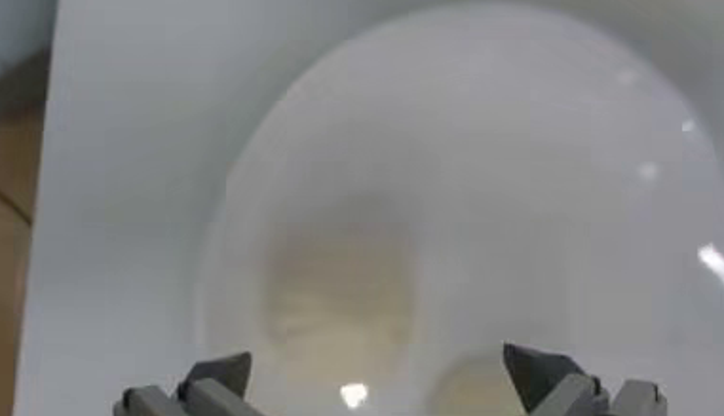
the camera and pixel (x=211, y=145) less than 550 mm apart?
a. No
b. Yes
b.
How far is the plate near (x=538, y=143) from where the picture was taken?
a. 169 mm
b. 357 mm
b.
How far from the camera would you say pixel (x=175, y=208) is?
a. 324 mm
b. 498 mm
a.
